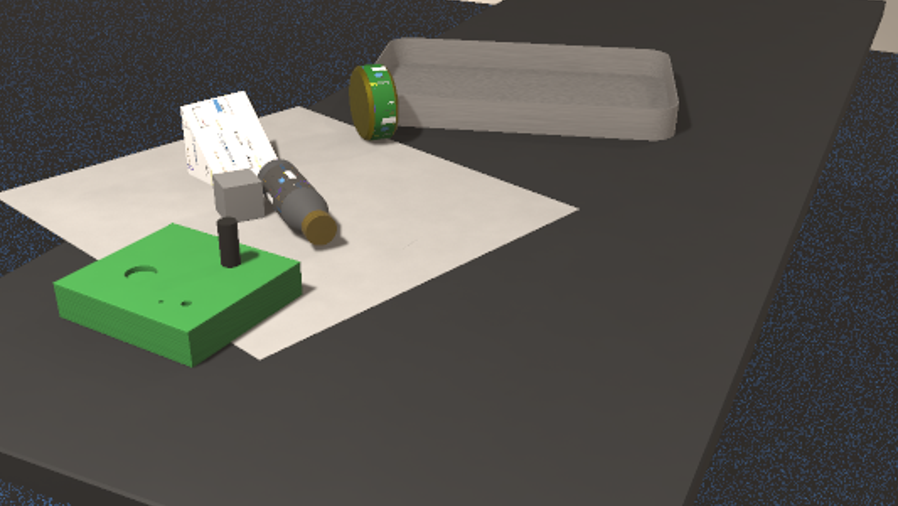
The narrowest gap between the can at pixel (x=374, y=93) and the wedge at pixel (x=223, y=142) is 0.114 metres.
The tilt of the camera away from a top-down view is 64 deg.
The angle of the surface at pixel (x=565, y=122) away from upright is 0 deg.
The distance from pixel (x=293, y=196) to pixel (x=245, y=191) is 0.061 metres.
